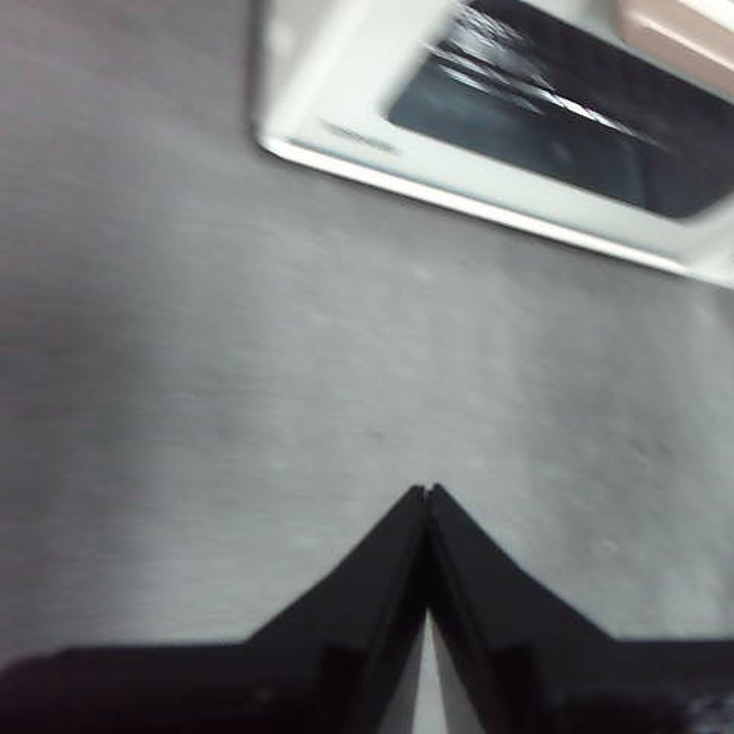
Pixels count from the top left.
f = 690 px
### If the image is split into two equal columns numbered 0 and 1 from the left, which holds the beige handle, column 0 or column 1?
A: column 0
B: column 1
B: column 1

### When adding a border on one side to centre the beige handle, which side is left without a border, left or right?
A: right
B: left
B: left

